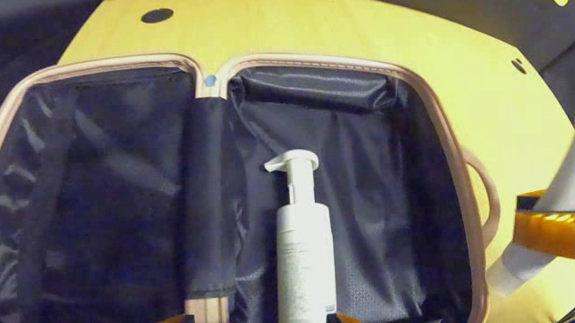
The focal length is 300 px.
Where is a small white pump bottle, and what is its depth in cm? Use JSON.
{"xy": [307, 281], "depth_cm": 21.7}
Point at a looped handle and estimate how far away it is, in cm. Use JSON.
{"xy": [472, 160], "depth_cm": 29.2}
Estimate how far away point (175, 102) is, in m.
0.250
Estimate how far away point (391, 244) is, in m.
0.268
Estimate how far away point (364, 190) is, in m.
0.286
